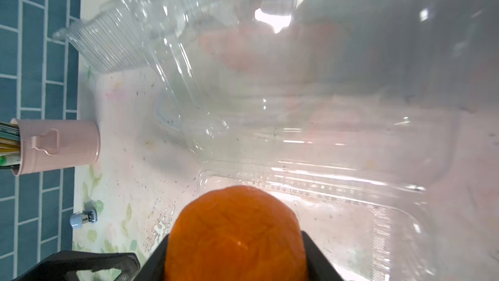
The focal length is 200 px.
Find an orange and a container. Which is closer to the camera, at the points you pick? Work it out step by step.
Orange: pixel (234, 254), depth ~ 6.7 cm
Container: pixel (304, 42), depth ~ 19.8 cm
Comparison: 6.7 < 19.8
Answer: orange
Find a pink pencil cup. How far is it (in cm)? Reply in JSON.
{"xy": [58, 144], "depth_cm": 36.8}
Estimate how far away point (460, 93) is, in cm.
14.0
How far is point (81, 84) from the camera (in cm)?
48.3
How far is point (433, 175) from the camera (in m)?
0.147
